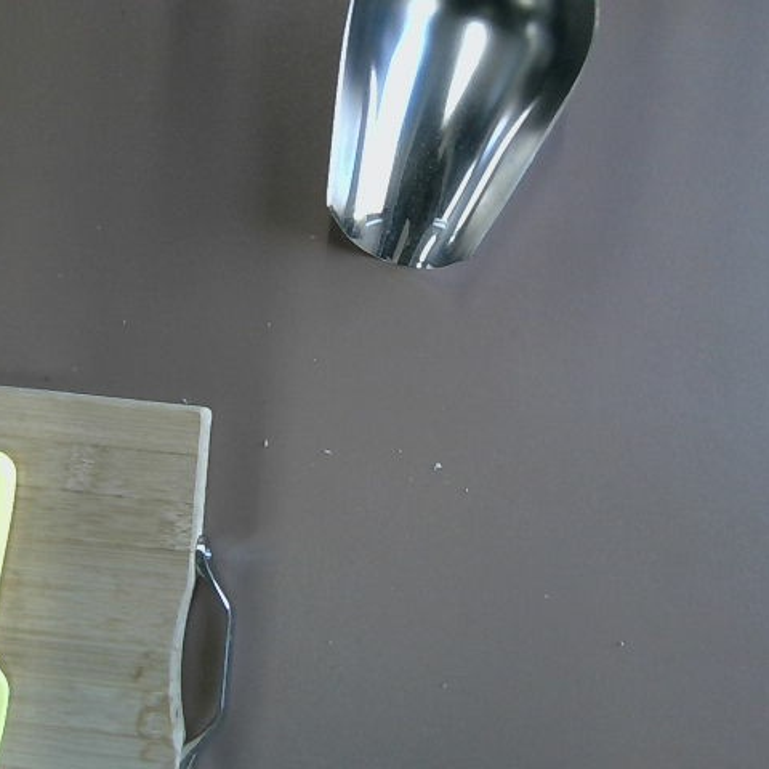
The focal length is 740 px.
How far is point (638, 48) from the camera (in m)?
0.330
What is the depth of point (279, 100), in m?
0.336
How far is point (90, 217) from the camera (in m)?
0.342
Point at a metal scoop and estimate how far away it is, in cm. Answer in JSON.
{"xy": [454, 119], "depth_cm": 31.1}
